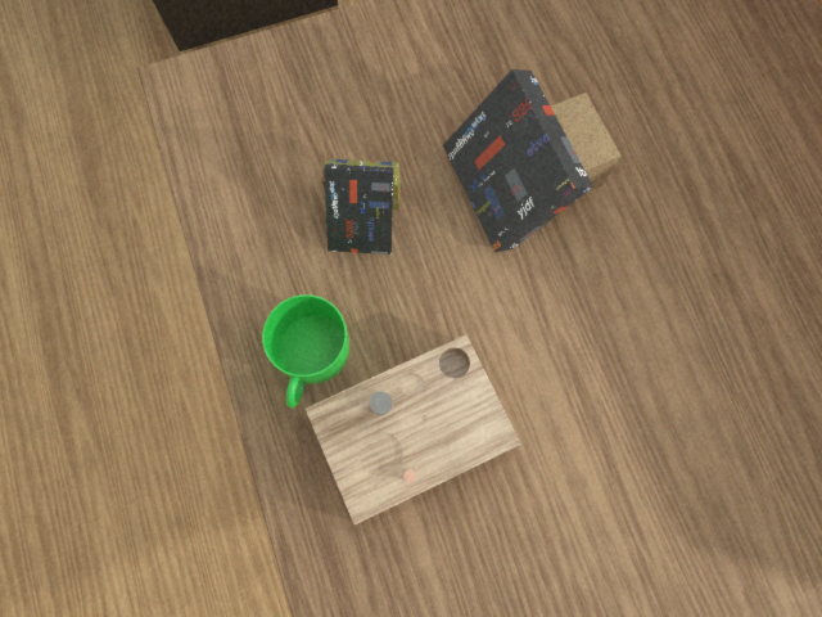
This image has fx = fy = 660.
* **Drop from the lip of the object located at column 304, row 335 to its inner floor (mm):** 80
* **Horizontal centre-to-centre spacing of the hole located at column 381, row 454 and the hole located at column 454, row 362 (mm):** 140
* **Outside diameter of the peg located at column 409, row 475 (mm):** 13
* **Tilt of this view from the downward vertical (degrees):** 15
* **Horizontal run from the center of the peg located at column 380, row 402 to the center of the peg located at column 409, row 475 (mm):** 90
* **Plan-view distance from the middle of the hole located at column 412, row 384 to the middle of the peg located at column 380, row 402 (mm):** 44
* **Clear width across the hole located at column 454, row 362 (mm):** 38
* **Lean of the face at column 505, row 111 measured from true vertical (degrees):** 34
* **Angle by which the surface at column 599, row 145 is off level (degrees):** 0
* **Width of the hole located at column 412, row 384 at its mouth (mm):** 28
